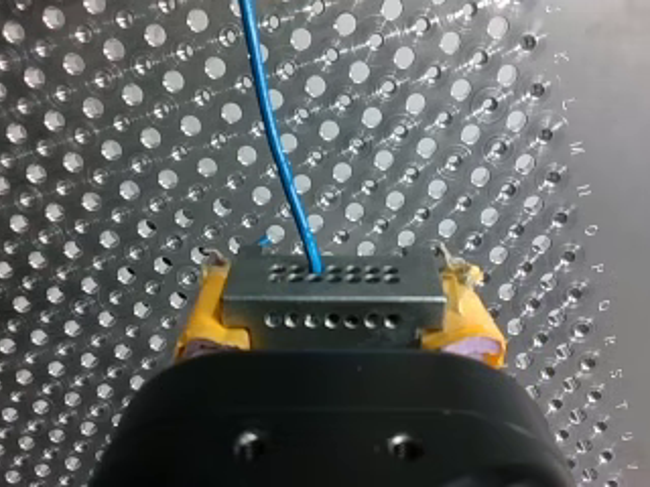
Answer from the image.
* **Euclidean the surface at (411, 159)–the perforated tabletop at (55, 153) (m):** 0.166
* **spatial distance the surface at (598, 134) to the grey connector at (336, 305) (m):** 0.199
* **the surface at (484, 258) distance to camera (m):** 0.292
* **Euclidean distance the surface at (484, 258) to the surface at (504, 323) (m):** 0.037
* **dist the surface at (100, 307) to the surface at (230, 317) (m):** 0.216
* **the perforated tabletop at (55, 153) camera distance (m):** 0.289
